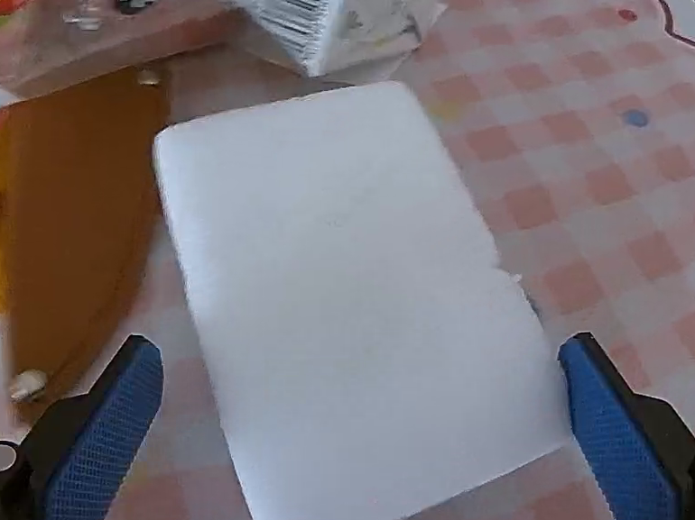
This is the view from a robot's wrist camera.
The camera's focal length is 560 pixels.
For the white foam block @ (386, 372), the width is seven centimetres.
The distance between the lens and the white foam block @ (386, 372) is eleven centimetres.
